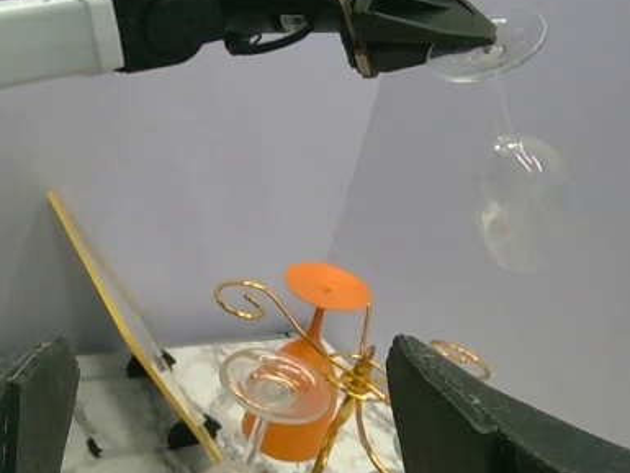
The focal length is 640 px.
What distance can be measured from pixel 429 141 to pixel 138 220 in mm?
443

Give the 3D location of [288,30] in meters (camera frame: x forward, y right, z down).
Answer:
(0.463, -0.019, -0.146)

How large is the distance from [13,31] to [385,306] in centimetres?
77.1

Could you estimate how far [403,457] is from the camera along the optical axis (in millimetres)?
135

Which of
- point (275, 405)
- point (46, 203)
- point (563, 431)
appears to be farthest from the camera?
point (46, 203)

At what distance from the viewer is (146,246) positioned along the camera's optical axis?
0.941 metres

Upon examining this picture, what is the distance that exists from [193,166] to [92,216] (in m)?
0.162

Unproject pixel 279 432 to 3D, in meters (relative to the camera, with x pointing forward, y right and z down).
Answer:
(0.572, -0.033, 0.178)

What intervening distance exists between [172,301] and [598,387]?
24.23 inches

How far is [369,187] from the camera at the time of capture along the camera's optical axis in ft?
3.555

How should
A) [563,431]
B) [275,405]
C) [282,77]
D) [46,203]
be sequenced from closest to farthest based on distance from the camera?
[563,431] → [275,405] → [46,203] → [282,77]

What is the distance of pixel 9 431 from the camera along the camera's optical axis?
0.102 metres

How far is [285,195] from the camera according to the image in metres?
1.051

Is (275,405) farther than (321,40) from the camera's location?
No

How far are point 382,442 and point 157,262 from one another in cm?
42.8

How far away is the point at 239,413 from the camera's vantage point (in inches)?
35.23

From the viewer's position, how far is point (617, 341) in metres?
0.759

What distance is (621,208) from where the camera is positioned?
751 mm

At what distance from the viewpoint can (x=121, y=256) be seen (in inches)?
36.42

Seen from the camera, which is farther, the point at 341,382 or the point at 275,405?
the point at 341,382

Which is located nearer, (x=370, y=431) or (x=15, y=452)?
(x=15, y=452)

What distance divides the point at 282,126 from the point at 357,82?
14.4 centimetres

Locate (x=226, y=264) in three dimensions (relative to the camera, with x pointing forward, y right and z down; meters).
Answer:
(1.044, -0.146, 0.046)
